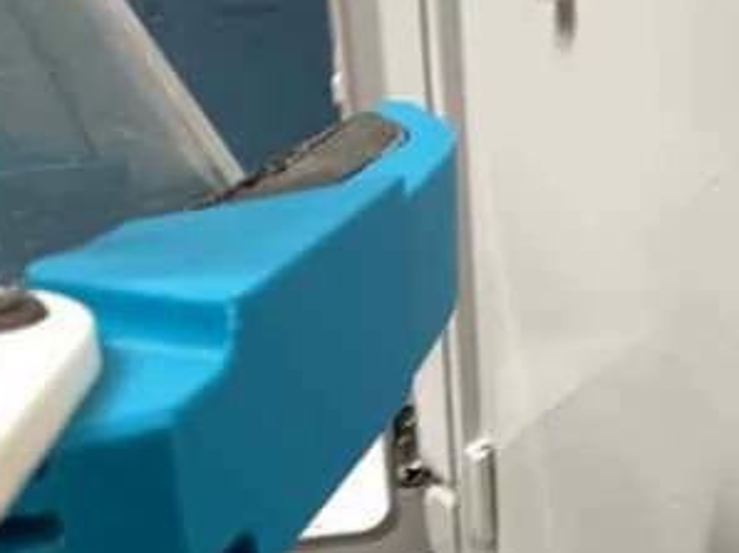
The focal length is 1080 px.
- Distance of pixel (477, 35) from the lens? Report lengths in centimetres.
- I'd estimate 28.8 cm.
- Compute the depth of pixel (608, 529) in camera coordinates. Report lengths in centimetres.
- Looks like 28.5 cm.
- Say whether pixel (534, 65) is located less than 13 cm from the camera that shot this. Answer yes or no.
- no
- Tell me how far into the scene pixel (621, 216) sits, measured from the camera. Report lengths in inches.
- Roughly 9.8 in from the viewpoint.
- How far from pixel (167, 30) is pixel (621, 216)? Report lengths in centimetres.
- That's roughly 34.1 cm.
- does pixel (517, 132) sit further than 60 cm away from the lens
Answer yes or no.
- no
